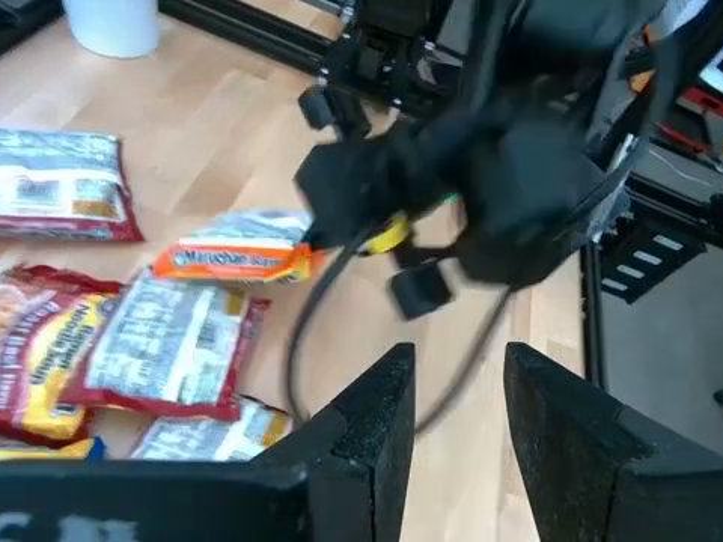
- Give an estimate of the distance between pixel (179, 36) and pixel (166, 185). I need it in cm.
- Roughly 26.5 cm.
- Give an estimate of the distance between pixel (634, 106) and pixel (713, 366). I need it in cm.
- Roughly 162.9 cm.
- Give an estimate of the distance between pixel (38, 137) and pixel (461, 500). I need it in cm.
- Roughly 50.2 cm.
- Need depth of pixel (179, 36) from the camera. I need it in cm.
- 66.9 cm from the camera.
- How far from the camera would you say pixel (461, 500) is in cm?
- About 41.5 cm.
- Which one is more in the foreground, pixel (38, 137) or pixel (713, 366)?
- Pixel (38, 137) is nearer.
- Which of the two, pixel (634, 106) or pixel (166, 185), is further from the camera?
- Probably pixel (634, 106).
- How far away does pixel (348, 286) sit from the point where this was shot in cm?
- Around 51.2 cm.
